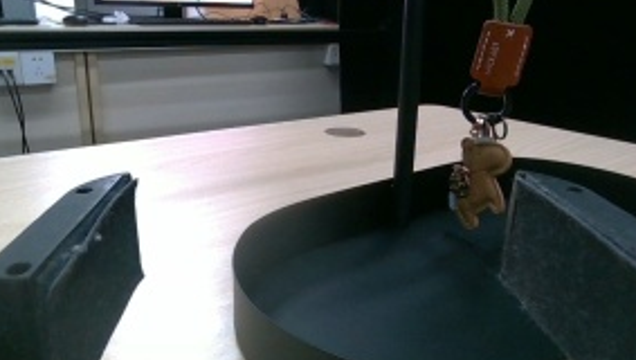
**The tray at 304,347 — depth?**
16 centimeters

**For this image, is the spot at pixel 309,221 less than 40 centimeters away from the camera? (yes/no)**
yes

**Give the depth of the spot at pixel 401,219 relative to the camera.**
32 centimeters

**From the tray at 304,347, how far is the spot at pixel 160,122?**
140 centimeters

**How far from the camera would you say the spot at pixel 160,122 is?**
146 centimeters

